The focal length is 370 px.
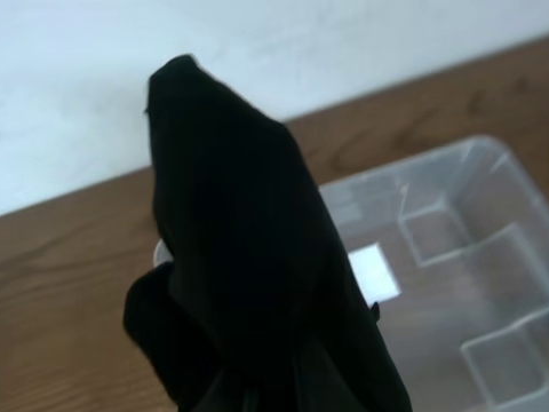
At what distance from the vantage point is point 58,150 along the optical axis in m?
0.507

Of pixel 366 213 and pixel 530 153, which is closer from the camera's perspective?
pixel 366 213

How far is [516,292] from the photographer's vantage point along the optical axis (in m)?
0.417

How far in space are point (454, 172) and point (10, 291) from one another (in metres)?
0.611

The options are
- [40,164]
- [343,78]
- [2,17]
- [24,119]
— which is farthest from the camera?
[343,78]

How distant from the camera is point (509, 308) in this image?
434mm

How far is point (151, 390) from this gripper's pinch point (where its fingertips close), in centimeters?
42.2

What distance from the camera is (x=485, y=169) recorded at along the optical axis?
422mm

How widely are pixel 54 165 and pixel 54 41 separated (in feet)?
0.664

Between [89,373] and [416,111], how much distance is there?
1.958 feet

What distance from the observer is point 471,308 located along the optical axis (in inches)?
17.69

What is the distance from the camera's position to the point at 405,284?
46.8 centimetres

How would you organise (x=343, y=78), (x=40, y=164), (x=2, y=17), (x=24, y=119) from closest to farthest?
(x=2, y=17), (x=24, y=119), (x=40, y=164), (x=343, y=78)

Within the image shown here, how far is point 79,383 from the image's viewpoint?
0.454 meters

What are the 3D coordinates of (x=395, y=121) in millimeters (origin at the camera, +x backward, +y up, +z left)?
(-587, 132, -190)

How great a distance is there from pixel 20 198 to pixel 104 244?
0.160 m

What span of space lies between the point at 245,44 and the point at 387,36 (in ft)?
0.698

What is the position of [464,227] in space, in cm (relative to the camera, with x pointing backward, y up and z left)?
(-48.7, -2.8, -24.9)

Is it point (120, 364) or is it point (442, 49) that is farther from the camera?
point (442, 49)

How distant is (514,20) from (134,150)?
24.82 inches

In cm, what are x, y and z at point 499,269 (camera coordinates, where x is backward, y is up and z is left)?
(-43.4, -7.4, -26.2)

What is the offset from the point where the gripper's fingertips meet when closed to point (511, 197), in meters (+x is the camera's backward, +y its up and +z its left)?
(-0.303, 0.043, -0.256)

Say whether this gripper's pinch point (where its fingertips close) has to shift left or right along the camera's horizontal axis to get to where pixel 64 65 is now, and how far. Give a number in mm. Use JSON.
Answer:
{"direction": "left", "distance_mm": 231}

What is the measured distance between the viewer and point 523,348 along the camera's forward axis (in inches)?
16.75

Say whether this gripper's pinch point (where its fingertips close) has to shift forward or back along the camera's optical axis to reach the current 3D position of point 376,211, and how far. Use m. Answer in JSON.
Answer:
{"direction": "forward", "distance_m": 0.364}

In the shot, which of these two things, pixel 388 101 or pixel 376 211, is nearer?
pixel 376 211

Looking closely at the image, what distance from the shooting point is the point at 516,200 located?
15.46 inches
